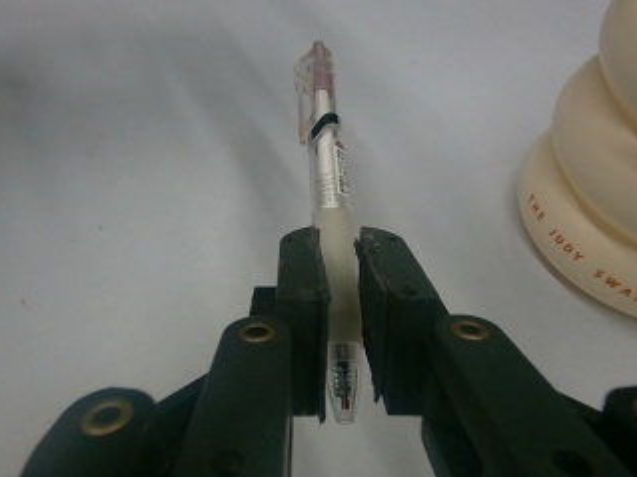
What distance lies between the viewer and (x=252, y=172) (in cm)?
20.5

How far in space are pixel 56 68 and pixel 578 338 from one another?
299mm

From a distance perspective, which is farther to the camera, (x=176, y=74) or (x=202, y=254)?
(x=176, y=74)

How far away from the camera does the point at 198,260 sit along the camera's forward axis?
175mm

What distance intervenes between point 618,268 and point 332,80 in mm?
115

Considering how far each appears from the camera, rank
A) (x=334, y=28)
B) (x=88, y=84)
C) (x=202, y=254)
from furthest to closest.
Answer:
(x=334, y=28)
(x=88, y=84)
(x=202, y=254)

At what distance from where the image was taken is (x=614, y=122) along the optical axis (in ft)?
0.43

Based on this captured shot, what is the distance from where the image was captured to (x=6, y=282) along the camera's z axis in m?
0.17

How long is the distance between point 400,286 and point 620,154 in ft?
0.32

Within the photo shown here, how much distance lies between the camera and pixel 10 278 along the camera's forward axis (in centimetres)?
16.8

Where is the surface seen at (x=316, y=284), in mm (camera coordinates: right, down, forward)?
(0, 8, 80)

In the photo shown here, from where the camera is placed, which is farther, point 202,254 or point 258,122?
point 258,122

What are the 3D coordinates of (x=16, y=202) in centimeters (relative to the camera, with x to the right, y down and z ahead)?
(-13.8, -1.6, 19.1)

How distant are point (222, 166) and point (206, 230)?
3.8cm

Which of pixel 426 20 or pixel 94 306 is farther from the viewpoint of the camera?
pixel 426 20

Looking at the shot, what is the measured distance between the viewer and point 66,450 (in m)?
0.05

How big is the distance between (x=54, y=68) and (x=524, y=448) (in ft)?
0.98

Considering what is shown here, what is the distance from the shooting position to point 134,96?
0.775ft

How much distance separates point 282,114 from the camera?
23.0 centimetres

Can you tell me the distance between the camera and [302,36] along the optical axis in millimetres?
274

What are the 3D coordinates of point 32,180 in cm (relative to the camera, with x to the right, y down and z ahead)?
(-13.6, -2.8, 19.9)

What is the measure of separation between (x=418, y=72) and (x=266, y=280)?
16.2 centimetres

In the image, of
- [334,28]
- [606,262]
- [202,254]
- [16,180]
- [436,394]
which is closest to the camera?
[436,394]
